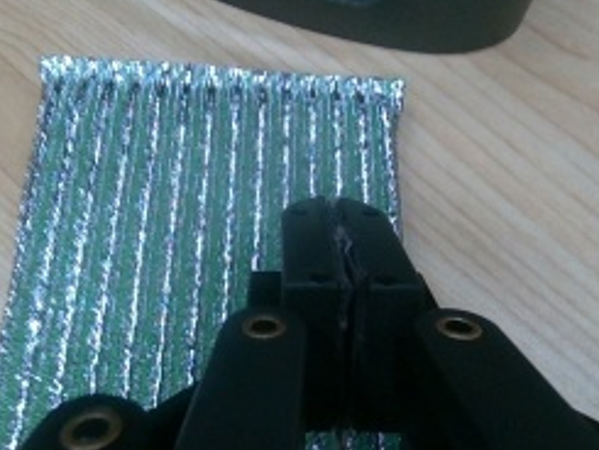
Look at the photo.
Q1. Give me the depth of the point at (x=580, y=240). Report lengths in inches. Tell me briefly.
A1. Looking through the camera, the point at (x=580, y=240) is about 5.6 in away.

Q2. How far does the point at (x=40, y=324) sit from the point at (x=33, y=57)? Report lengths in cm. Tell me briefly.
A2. The 3D distance between the point at (x=33, y=57) and the point at (x=40, y=324) comes to 8.5 cm.

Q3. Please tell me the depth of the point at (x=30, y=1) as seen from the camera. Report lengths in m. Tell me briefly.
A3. Measured from the camera, the point at (x=30, y=1) is 0.159 m away.

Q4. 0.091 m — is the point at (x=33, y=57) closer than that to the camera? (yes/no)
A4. No

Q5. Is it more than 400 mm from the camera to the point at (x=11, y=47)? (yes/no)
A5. No

